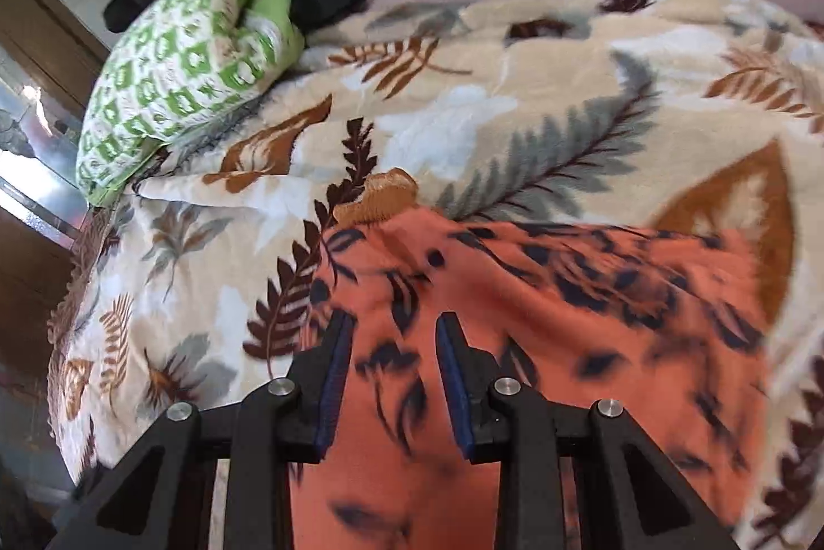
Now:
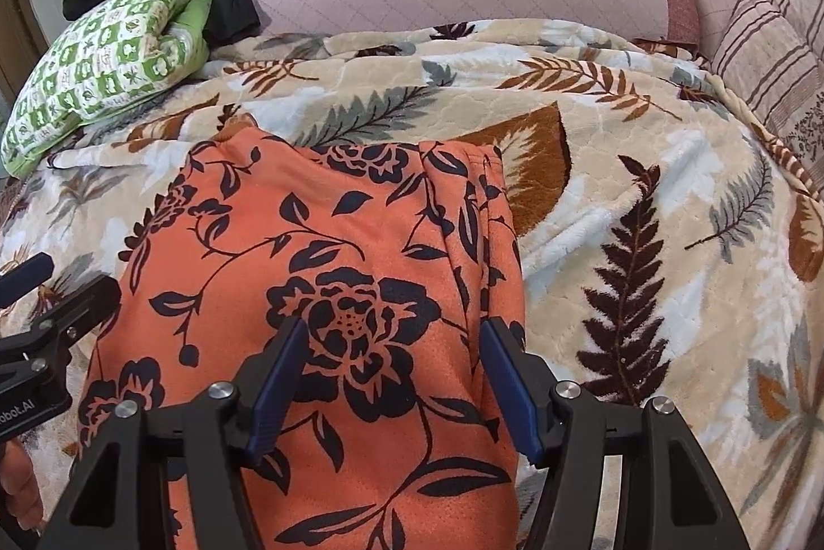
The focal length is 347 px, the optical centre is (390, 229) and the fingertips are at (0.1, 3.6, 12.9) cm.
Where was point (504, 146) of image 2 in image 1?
[739, 205]
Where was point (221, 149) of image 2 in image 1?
[375, 242]
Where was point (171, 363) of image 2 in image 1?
out of view
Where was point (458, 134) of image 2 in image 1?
[690, 185]
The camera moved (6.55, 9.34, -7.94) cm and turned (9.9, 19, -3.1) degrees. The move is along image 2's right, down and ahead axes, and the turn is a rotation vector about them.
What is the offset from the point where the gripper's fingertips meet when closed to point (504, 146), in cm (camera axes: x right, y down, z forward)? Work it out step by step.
Same point in image 1: (739, 205)
Lens distortion: noticeable, but triangulation still works here
Corrected for the turn = (739, 205) rotated by (-9.9, -19, 3.1) degrees = (561, 277)
Disparity in y = 277 - 146 = 131 px
Pixels from centre = 277 - 229 = 48 px
Depth = (focal length * move down - pixels from centre * move ahead) / disparity = (347 * 9.34 - 48 * (-7.94)) / 131 = (3240.98 - (-381.12)) / 131 = 3622.1 / 131 = 27.6 cm
Right of the camera: about 9.6 cm
Down from the camera: about -7.0 cm
From the fingertips = (right, down, depth) - fingertips = (9.6, -7.0, 27.6) - (0.1, 3.6, 12.9) = (9.5, -10.6, 14.7) cm
Would the fingertips close on that exact spot? no
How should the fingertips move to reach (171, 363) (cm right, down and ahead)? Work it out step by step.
Same point in image 1: out of view, so can't triangulate
Estimated depth: about 12.6 cm
Right of the camera: about -10.0 cm
Down from the camera: about 6.1 cm
From the fingertips = (right, down, depth) - fingertips = (-10.0, 6.1, 12.6) - (0.1, 3.6, 12.9) = (-10.1, 2.5, -0.3) cm
Would the fingertips close on that exact spot? no
